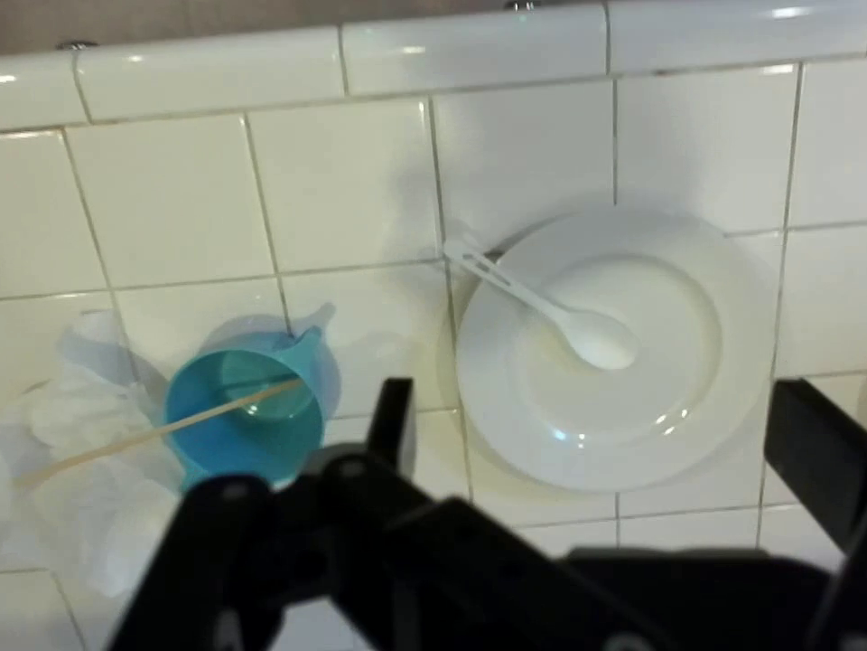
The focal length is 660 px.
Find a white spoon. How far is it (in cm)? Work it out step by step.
Location: (601, 338)
Edge pixels: (445, 243), (634, 361)
Span in pixels = sqrt((634 - 445)^2 + (361 - 243)^2) = 223 px
Actual span: about 14.9 cm
Depth = focal length * actual span / span in pixels = 660 * 14.9 / 223 = 44.1 cm
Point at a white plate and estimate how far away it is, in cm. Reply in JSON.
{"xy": [744, 334], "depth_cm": 44.2}
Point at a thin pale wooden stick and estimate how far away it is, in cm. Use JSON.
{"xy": [162, 431], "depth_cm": 39.7}
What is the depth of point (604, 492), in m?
0.484
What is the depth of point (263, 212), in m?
0.419
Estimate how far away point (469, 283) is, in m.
0.440
